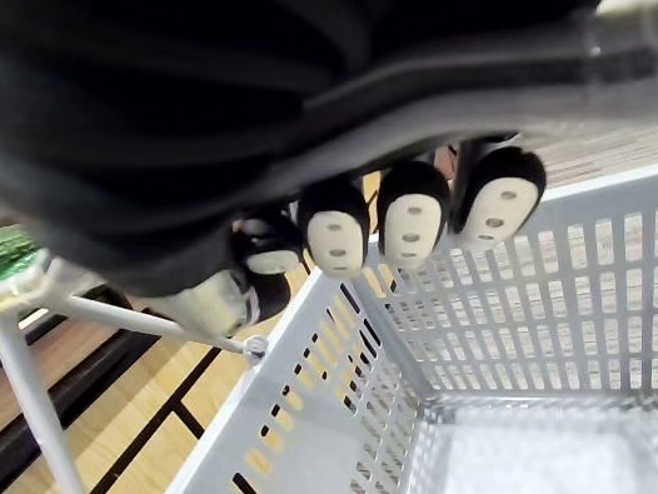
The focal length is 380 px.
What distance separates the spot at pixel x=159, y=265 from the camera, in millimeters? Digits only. 73
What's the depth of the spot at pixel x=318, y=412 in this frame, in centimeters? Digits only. 25.9
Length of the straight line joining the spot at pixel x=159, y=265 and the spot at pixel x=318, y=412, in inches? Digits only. 8.6
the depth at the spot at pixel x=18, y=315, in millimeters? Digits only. 131
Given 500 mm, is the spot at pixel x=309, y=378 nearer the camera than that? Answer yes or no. yes
